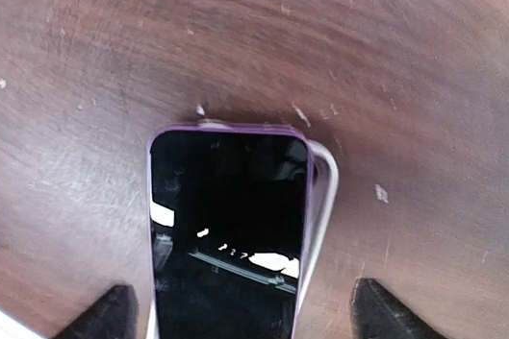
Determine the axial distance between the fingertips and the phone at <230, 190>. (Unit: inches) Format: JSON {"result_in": 2.1}
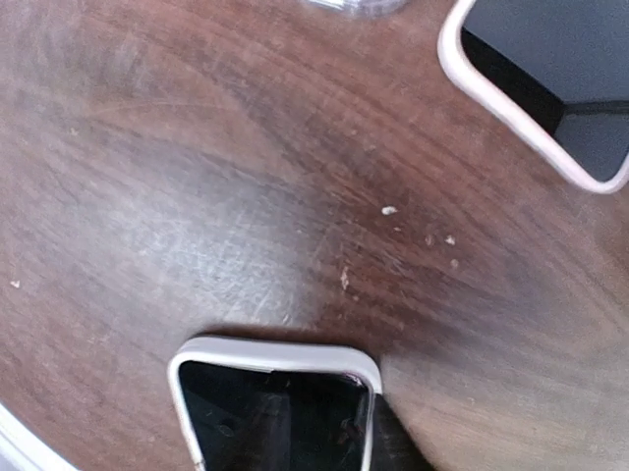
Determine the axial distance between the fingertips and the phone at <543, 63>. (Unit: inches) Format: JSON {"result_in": 0.9}
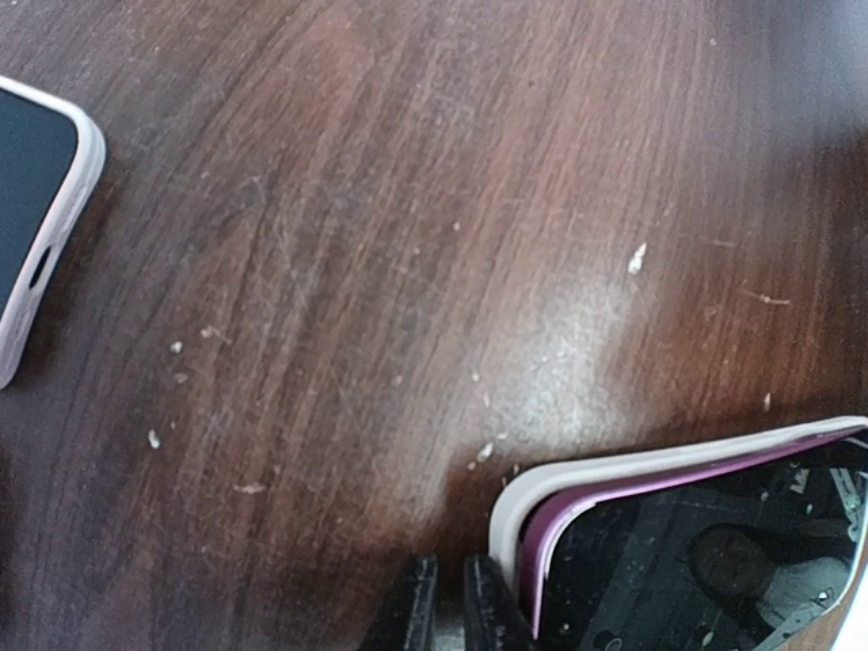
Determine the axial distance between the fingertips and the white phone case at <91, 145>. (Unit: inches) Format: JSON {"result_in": 1.0}
